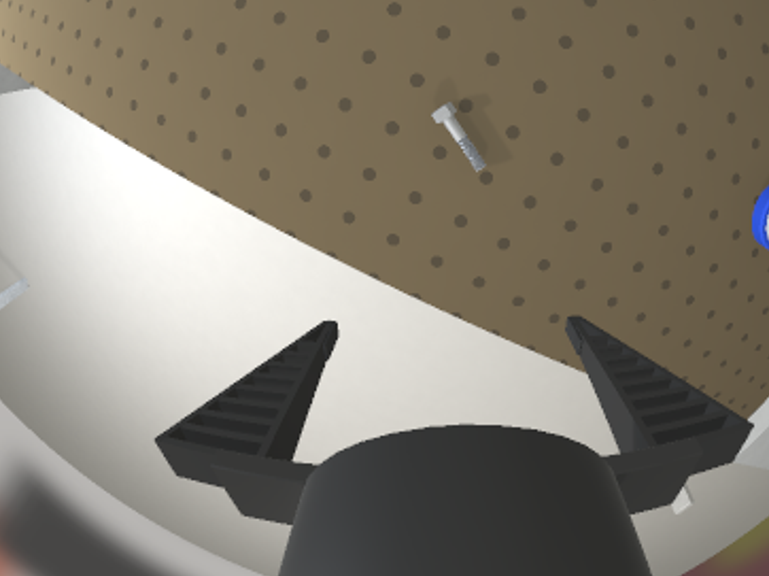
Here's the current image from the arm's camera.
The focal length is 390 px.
the bolt at 457,134 left or right of hand = right
Wrist camera up/down from the gripper's centerline toward the bolt at 457,134 = up
fingers-to-spot at 391,96 vertical offset, tool frame (m) = up by 0.092
L/R offset from the jaws to the spot at 391,96 (m) = left by 0.051
